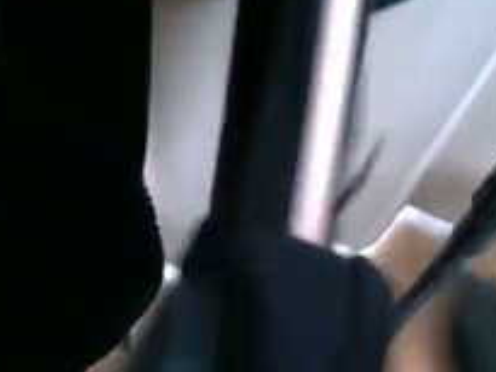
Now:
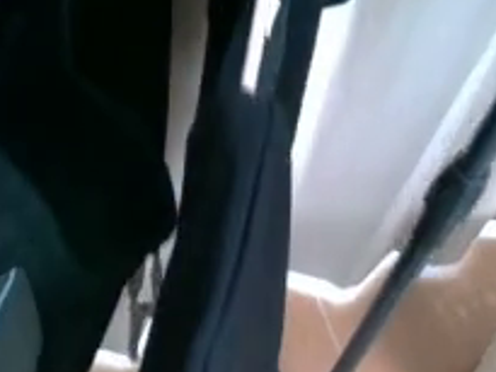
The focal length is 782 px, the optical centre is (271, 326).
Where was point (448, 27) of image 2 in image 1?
out of view
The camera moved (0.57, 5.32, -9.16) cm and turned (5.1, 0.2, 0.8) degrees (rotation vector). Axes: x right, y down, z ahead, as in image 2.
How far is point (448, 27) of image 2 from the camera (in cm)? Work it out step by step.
In image 1: out of view, so can't triangulate
Depth ≈ 77.2 cm
